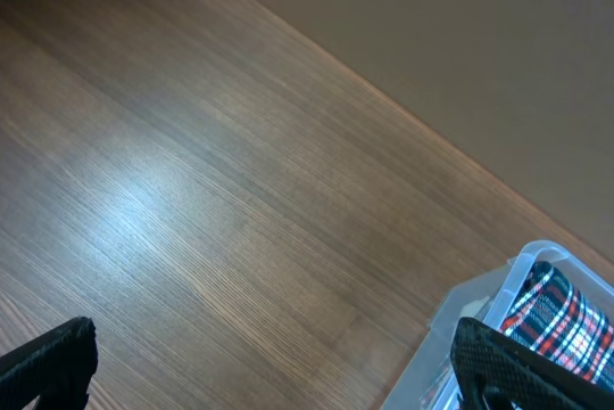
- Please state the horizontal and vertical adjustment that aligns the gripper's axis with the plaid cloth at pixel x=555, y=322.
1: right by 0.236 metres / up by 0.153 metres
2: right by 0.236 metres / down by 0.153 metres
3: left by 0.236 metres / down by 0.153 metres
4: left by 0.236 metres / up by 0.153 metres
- 2
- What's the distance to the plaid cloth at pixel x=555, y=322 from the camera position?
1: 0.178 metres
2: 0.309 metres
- 2
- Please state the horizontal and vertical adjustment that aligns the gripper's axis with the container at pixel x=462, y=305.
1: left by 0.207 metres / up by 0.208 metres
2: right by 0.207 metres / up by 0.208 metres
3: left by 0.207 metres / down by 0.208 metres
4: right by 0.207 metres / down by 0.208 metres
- 4
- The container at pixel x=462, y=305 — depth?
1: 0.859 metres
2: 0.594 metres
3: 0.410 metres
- 3
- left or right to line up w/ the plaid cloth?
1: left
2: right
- 2
